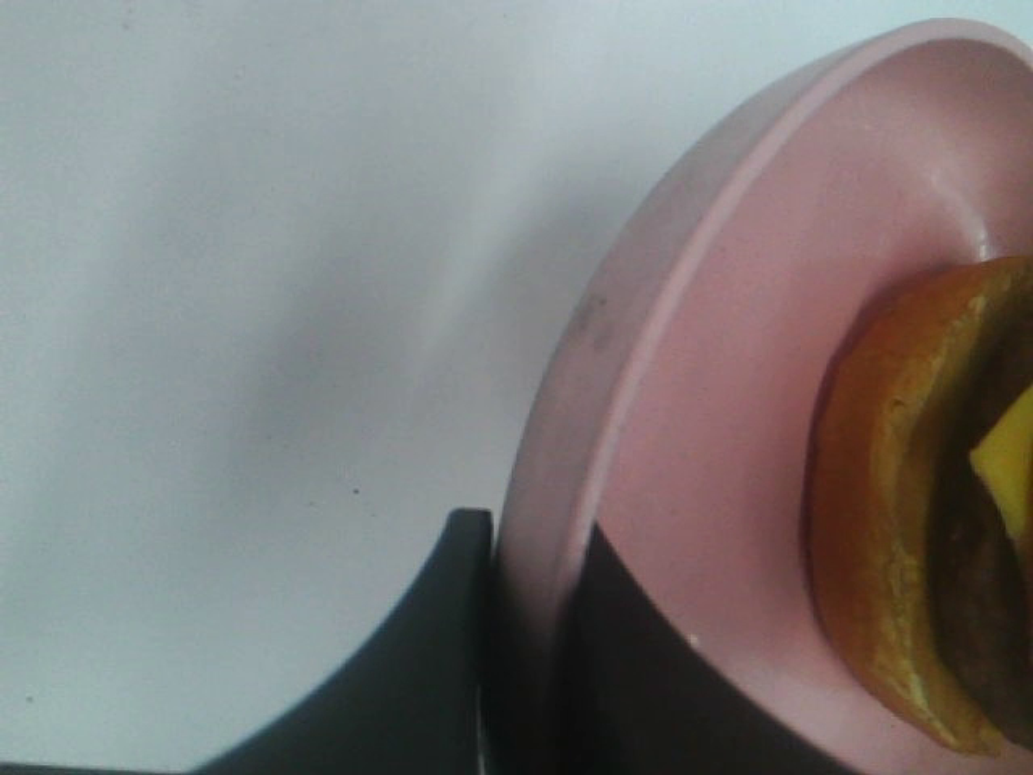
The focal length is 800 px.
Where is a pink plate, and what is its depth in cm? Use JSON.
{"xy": [694, 406], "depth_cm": 14.4}
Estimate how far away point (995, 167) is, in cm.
16.4
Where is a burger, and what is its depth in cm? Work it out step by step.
Position in the image: (928, 517)
Edge pixels: (918, 283), (918, 727)
Span in pixels = 727 - 283 = 444 px
Actual span ≈ 8.3 cm
Distance = focal length * actual span / span in pixels = 800 * 8.3 / 444 = 15.0 cm
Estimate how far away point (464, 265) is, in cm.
23.6
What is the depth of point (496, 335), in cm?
24.3
